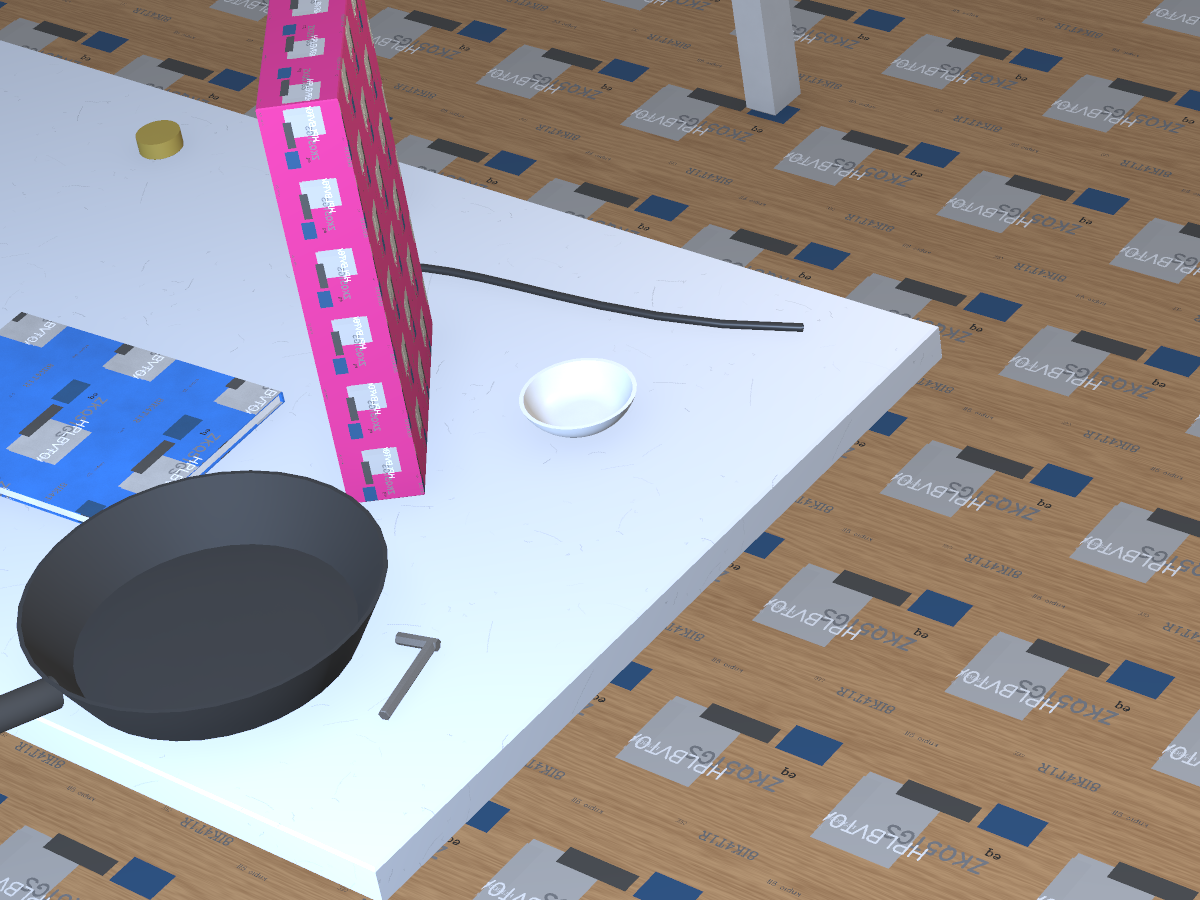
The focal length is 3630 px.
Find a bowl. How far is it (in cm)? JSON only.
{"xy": [578, 396], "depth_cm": 248.0}
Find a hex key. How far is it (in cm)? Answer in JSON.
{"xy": [412, 670], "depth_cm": 226.8}
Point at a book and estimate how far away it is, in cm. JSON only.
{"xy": [109, 418], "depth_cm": 253.0}
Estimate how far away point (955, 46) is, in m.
4.09
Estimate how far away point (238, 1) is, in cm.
441.6
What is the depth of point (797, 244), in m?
3.82
